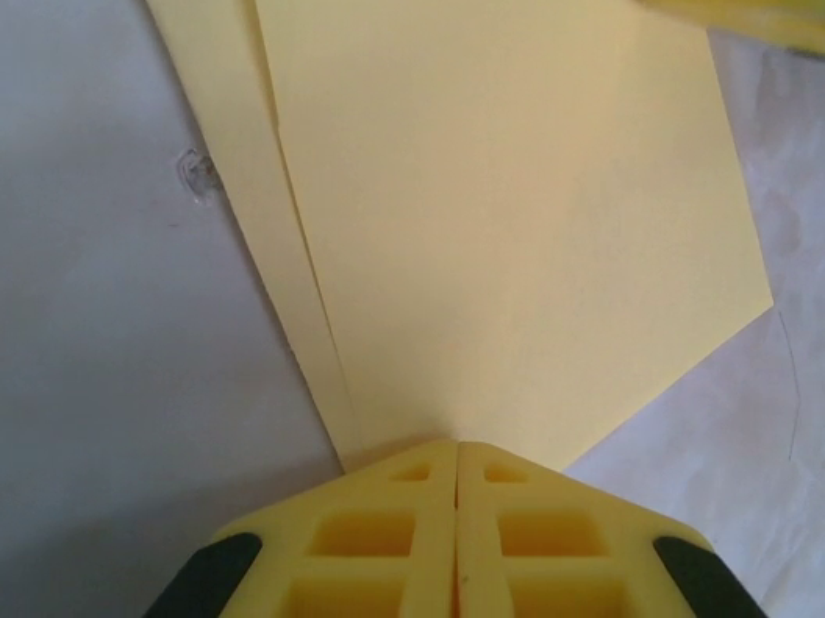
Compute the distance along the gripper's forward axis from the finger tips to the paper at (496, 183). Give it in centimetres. 2.2
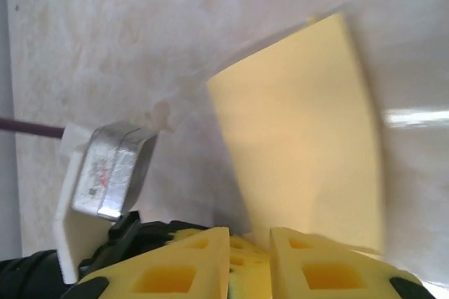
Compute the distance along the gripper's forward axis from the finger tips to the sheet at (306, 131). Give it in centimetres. 8.5
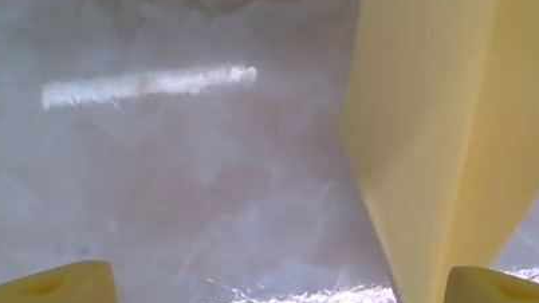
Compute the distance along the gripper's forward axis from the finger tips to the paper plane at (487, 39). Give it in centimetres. 12.6
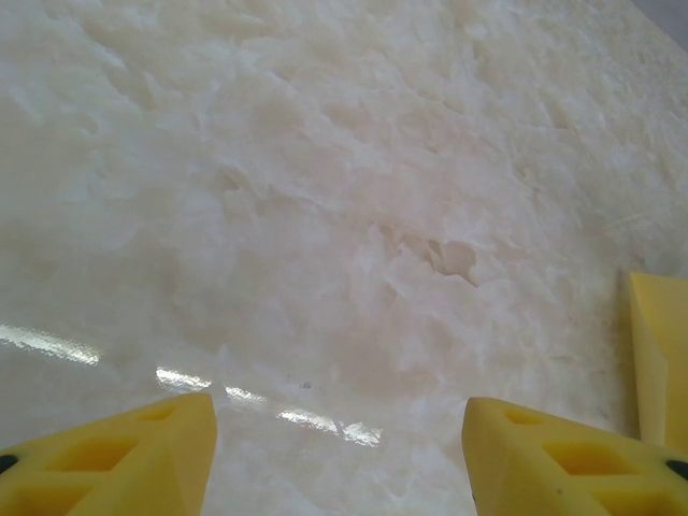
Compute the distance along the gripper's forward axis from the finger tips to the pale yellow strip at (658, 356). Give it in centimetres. 16.2
